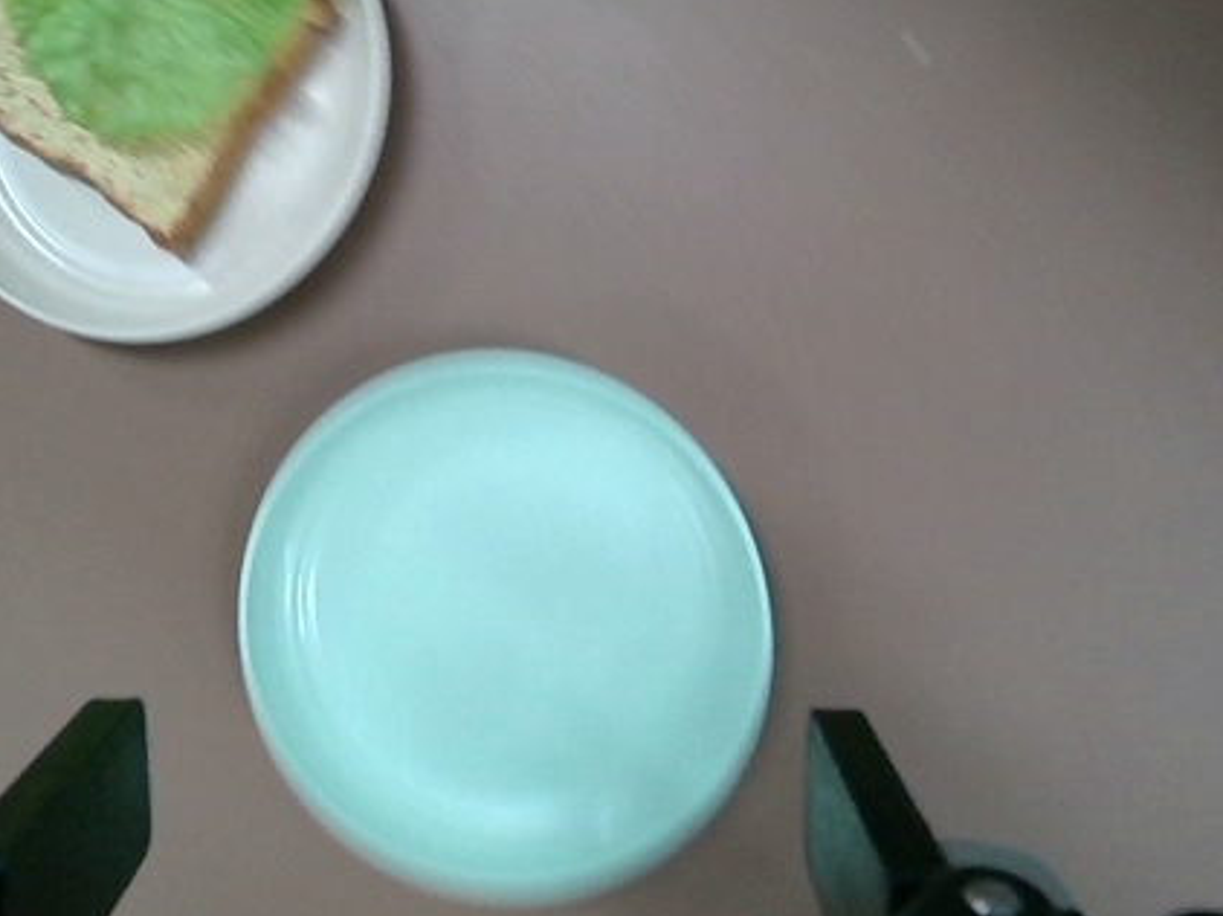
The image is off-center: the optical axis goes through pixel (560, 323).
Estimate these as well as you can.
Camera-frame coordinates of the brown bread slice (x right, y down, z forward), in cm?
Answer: [-15.2, -5.2, 42.9]
